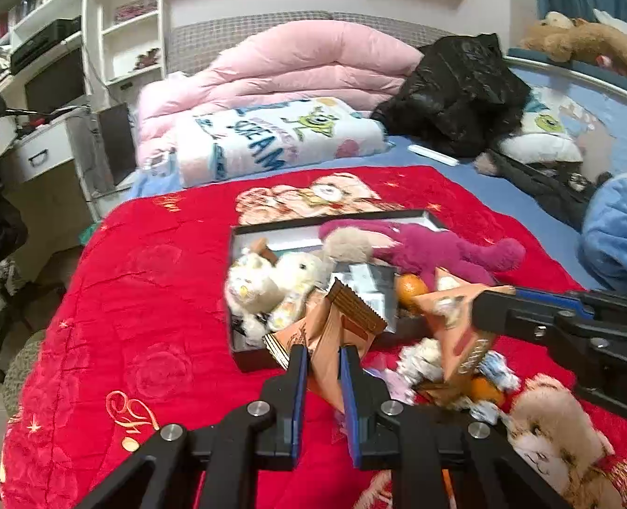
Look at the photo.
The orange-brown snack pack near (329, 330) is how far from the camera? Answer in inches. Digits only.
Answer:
4.7
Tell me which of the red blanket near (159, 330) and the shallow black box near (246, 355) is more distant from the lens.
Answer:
red blanket
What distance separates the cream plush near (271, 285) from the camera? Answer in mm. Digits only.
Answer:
265
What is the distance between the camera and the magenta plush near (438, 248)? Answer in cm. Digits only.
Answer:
31.5
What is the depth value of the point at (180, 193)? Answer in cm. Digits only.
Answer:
58.9
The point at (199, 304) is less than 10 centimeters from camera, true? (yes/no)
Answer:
no
